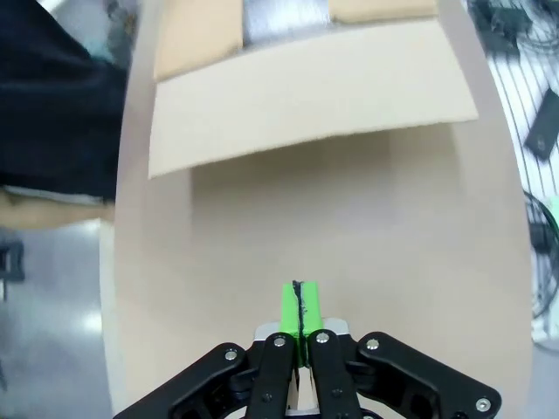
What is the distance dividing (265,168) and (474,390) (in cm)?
36.7

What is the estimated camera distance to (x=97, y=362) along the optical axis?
5.002 ft

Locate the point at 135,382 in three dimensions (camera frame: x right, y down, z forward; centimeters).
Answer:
(-22.8, 27.2, 42.1)

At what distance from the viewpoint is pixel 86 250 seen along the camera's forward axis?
167.3 cm

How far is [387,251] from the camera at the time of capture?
34.8 centimetres

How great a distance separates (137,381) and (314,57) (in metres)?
0.515

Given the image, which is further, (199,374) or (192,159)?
(192,159)

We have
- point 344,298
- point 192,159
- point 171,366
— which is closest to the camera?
point 192,159

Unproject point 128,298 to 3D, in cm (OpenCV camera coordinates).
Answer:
(-23.5, 13.5, 44.8)

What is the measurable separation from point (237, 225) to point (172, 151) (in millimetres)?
136

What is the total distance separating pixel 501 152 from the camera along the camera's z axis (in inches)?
12.54

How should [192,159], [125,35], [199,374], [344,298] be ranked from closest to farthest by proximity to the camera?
[199,374] → [192,159] → [344,298] → [125,35]

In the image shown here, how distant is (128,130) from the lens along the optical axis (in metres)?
0.500

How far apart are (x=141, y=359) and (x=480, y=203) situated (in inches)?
20.51

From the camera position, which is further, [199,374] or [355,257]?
[355,257]

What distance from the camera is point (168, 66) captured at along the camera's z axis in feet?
1.176

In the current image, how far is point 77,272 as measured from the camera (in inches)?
66.04

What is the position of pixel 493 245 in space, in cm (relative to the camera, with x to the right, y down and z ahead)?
(25.2, 3.8, 30.9)

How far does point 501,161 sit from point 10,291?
318.3 centimetres

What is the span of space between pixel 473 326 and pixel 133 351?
48.2 centimetres

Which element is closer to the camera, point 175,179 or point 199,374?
point 199,374

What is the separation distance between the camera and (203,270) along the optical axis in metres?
0.416

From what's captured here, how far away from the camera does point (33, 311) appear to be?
180.6 cm
